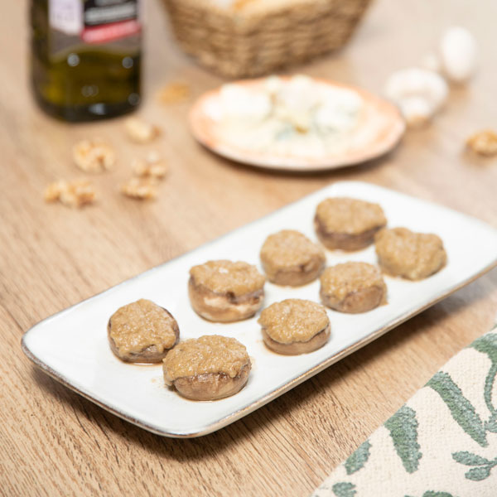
The camera's distance to the surface at (335, 283) comes out to 60.4 centimetres.
Between the surface at (160, 64) and the walnut crumb seen at (71, 193), the one that lies farther from the camera is the surface at (160, 64).
The nearer to the camera, of the surface at (124, 202) and the white mushroom seen at (417, 94), is the surface at (124, 202).
In this photo, of the round ceramic plate seen at (367, 125) and the surface at (156, 24), the more distant one is the surface at (156, 24).
